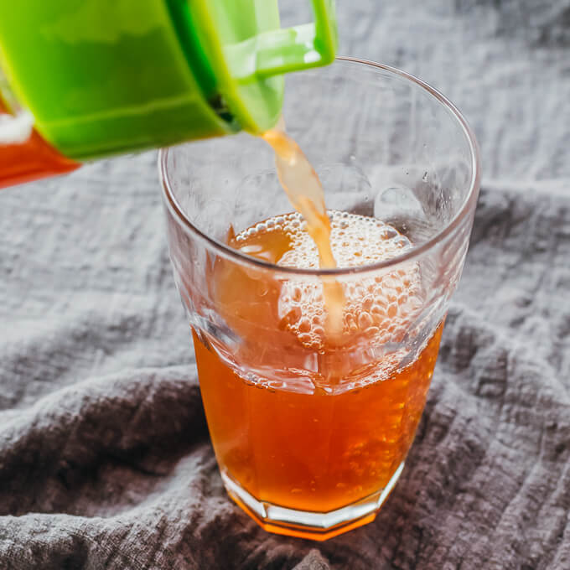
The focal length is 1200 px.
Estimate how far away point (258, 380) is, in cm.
33.4
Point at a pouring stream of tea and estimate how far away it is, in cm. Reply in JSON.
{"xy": [311, 211], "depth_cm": 34.3}
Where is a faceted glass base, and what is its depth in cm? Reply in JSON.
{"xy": [310, 519], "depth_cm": 37.7}
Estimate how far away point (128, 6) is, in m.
0.258
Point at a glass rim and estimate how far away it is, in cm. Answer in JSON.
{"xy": [349, 270], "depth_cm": 29.4}
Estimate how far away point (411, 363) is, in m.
0.337
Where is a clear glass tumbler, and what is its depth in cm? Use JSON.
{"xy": [270, 313], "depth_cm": 33.7}
